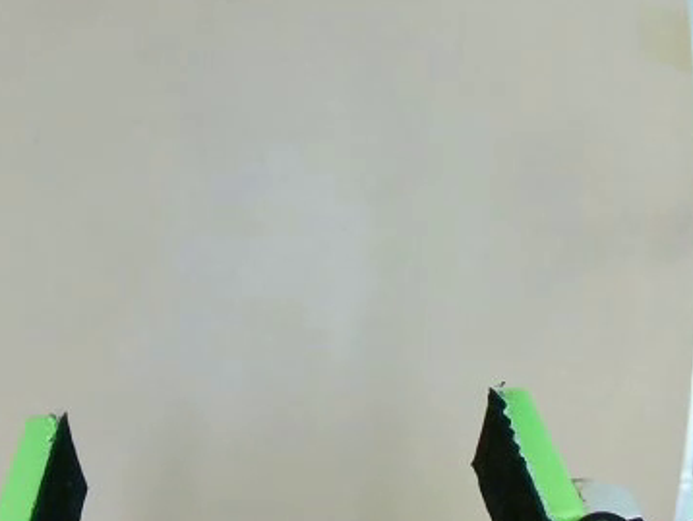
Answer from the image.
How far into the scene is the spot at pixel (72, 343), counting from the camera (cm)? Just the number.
34.3
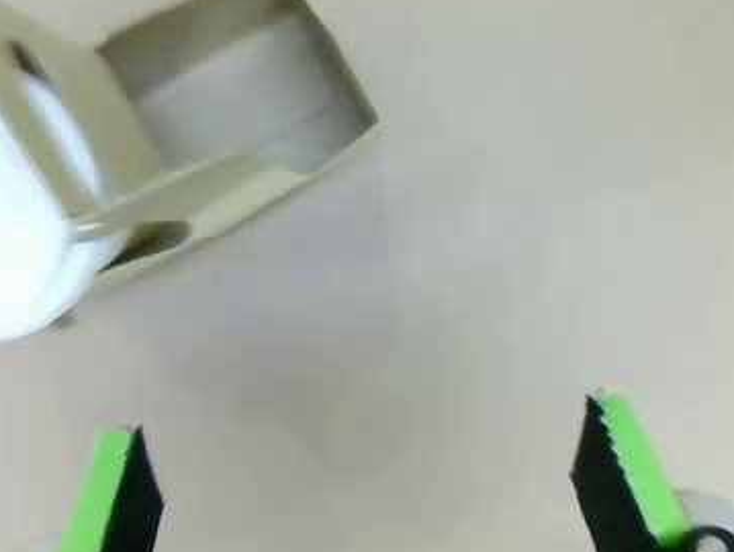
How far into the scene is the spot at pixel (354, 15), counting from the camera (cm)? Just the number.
37.8
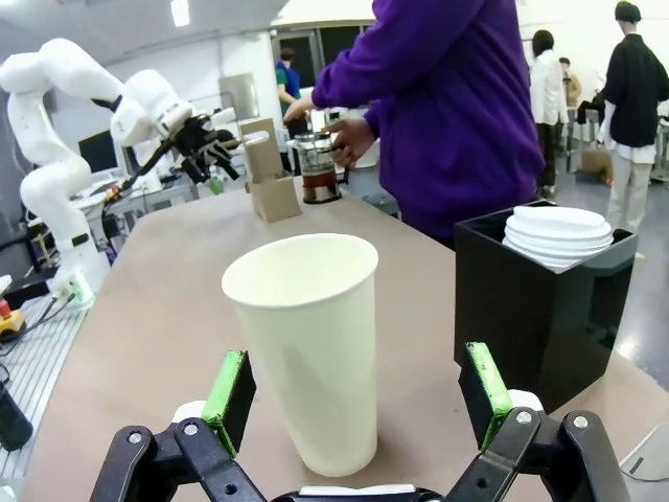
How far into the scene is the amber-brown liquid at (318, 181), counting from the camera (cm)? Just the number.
91.6
